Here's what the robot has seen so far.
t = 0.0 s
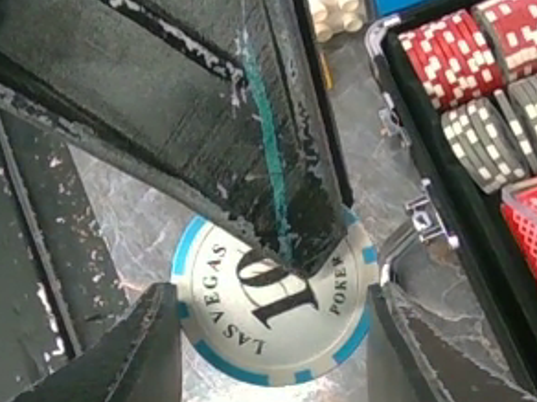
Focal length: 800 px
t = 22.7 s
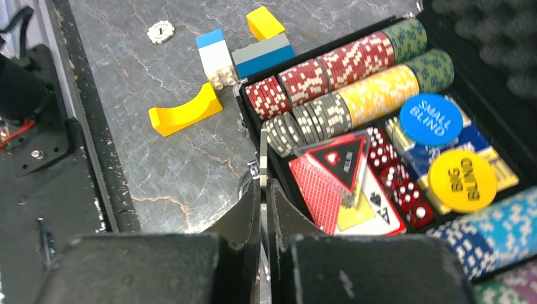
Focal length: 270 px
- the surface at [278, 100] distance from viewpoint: 0.26 m
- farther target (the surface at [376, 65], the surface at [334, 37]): The surface at [334, 37]
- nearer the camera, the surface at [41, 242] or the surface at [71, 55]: The surface at [41, 242]
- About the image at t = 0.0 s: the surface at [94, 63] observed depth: 0.14 m
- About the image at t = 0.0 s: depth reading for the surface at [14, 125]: 0.43 m
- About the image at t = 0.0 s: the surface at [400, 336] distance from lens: 0.11 m
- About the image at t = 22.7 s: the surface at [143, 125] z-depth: 0.32 m
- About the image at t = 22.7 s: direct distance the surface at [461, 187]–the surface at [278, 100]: 0.17 m
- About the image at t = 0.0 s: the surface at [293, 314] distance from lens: 0.15 m
